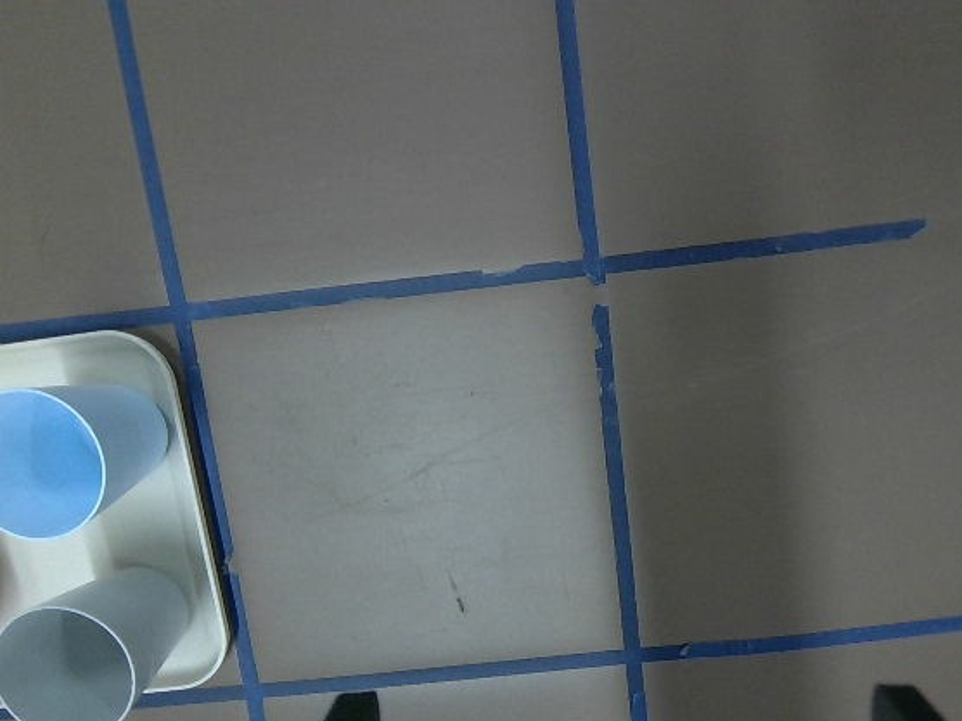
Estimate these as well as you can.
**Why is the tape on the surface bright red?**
The tape is actually blue, not red.

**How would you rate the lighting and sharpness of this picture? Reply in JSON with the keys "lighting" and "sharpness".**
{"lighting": "dim and uneven, with soft shadows on the right", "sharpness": "fairly clear, slightly soft"}

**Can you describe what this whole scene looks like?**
A plain grey-brown surface is seen from above, divided into a rough grid by strips of blue tape. At the left edge, a pale tray with rounded corners holds two cups lying on their sides, one blue and one greyish. Two dark tips poke in at the bottom edge, probably parts of the gripper.

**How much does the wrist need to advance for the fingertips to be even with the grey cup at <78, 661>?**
11.4 in

